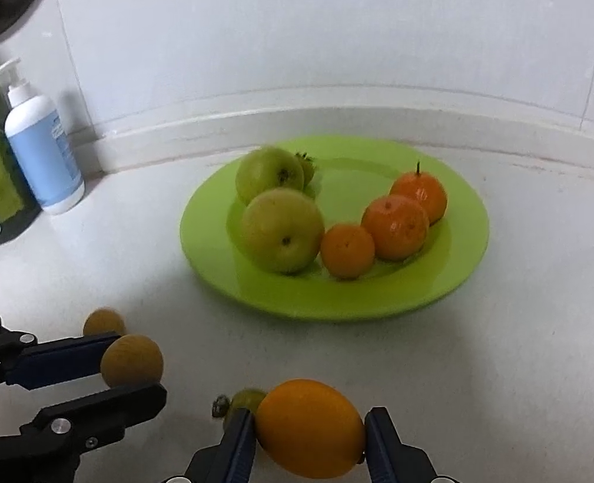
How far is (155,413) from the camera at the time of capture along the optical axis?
4.93 inches

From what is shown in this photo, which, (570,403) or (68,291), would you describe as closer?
(570,403)

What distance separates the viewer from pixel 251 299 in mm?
196

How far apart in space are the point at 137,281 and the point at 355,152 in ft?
0.720

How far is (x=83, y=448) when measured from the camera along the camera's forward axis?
9.0 centimetres

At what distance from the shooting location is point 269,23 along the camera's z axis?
1.047 ft

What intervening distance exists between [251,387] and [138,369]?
2.57 inches

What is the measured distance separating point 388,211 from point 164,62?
0.296m

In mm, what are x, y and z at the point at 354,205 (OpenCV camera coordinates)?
(45, -29, 282)

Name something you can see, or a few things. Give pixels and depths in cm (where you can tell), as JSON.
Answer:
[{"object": "green plate", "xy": [457, 268], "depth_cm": 20.2}, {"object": "orange", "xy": [309, 428], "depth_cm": 10.1}, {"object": "blue-and-white pump bottle", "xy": [40, 151], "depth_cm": 30.2}, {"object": "white counter", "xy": [570, 327], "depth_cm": 18.2}, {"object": "small dark-stemmed fruit", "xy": [306, 166]}]

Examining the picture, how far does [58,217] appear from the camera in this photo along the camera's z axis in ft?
1.139

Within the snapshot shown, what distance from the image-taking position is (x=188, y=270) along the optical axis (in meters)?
0.249

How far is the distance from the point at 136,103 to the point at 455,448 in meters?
0.435

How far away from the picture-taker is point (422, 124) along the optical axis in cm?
36.4

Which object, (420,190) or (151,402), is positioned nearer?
(151,402)

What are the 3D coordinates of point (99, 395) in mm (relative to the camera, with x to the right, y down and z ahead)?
(-72, 51, 107)

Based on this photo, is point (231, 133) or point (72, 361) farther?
point (231, 133)

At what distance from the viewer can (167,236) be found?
28.4 centimetres
